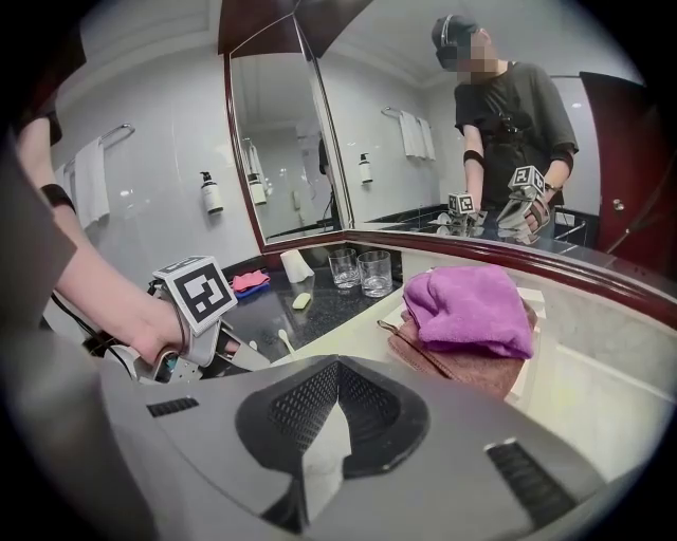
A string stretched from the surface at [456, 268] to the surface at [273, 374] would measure 0.248 m.
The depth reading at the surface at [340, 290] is 0.439 m.
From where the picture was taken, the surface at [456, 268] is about 0.201 m away.
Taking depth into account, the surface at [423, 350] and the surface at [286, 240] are 0.592 m apart.
